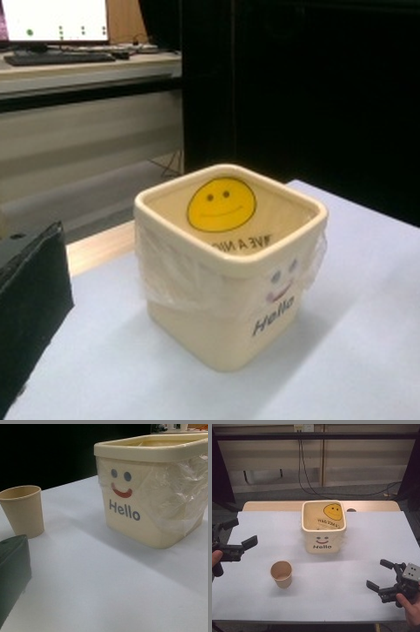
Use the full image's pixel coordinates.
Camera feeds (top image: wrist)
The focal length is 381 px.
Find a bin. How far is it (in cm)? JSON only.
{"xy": [231, 263], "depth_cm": 30.3}
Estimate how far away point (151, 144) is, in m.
1.974
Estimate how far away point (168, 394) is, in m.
0.357
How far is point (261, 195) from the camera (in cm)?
45.4
